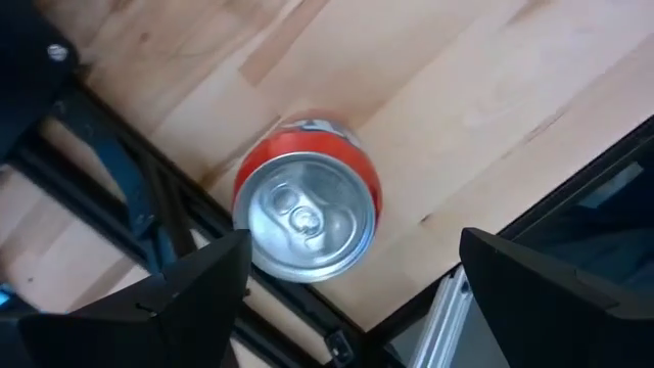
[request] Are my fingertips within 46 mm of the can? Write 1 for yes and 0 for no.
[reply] 1
